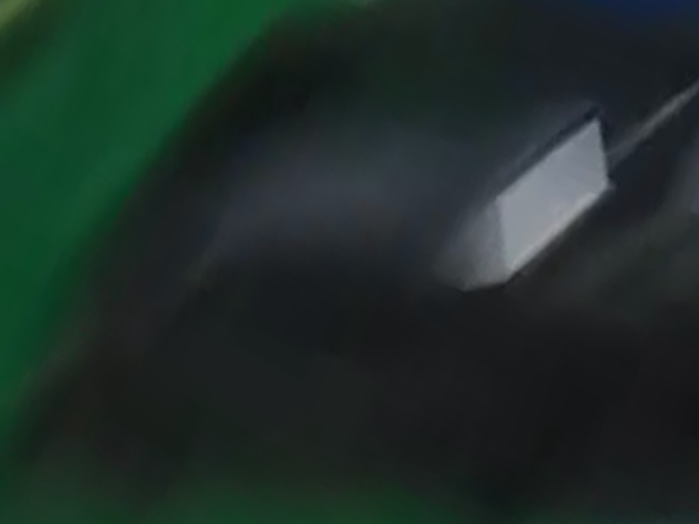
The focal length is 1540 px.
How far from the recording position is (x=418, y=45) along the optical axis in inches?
18.70

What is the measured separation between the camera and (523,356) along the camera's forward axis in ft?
1.442

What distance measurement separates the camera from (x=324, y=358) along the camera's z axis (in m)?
0.452

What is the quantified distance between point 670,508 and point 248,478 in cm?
12.4

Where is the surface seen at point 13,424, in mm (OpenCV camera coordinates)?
(-100, 49, 470)

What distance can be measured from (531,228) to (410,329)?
2.79 inches

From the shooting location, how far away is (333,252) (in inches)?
17.58

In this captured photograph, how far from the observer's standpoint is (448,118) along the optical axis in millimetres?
478

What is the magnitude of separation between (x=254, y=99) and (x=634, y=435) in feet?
0.477

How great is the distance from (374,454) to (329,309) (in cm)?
4.5

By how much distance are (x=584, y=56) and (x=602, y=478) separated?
0.144m

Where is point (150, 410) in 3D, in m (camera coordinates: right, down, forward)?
(-0.059, 0.044, 0.463)

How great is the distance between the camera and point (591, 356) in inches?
17.13

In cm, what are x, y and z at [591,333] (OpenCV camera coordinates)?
(6.9, 2.0, 43.5)

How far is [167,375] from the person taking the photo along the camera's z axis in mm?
462

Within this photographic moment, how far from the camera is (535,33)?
500 millimetres

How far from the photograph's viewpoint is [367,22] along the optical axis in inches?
18.42

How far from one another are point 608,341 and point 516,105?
3.59 inches
